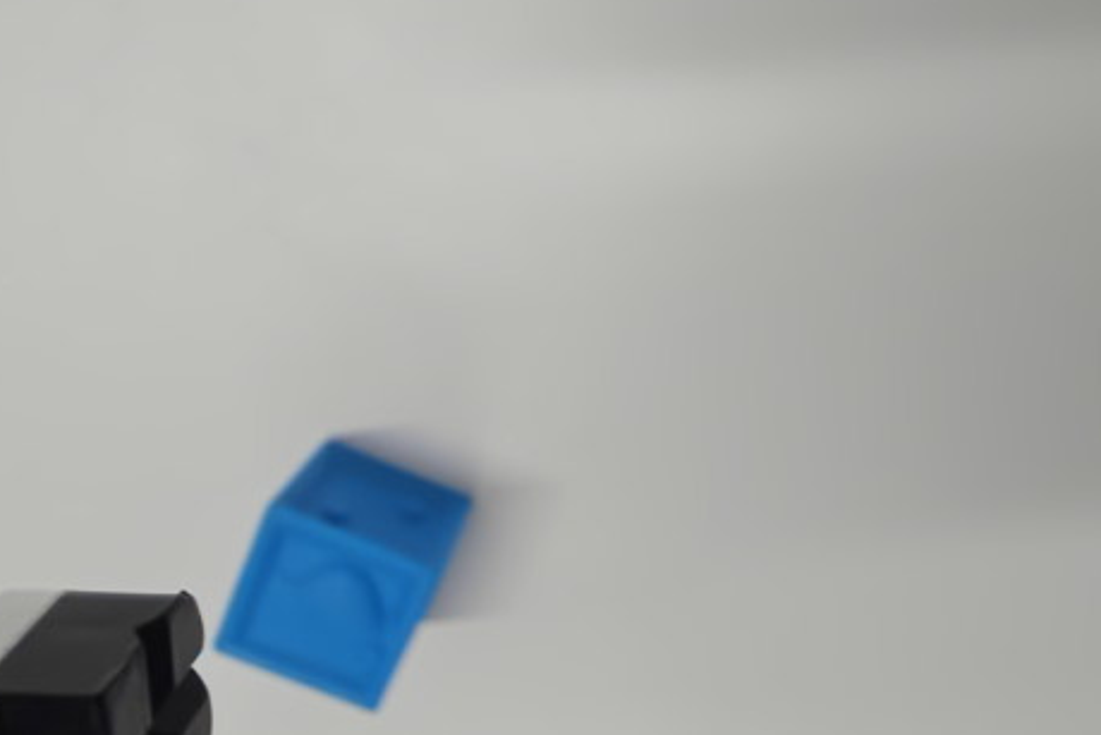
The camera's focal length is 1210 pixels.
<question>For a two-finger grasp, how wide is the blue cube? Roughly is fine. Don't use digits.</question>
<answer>Two inches.</answer>
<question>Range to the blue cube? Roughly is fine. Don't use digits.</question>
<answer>Fourteen inches.</answer>
